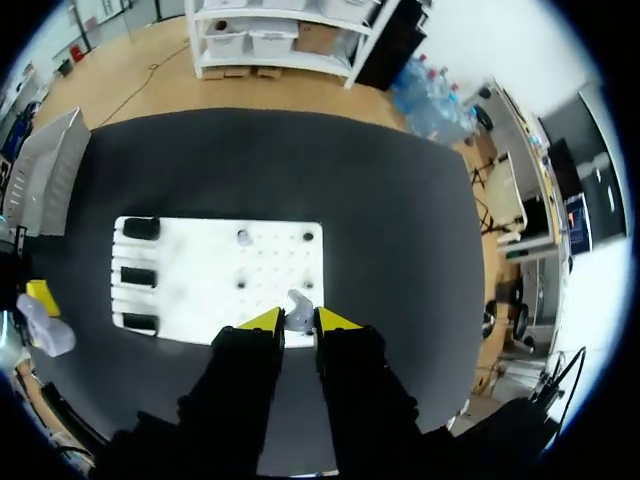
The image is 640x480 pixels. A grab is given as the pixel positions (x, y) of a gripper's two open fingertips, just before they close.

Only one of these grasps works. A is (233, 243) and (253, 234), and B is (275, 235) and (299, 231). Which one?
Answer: A

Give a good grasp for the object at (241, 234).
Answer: [[230, 235], [259, 240]]

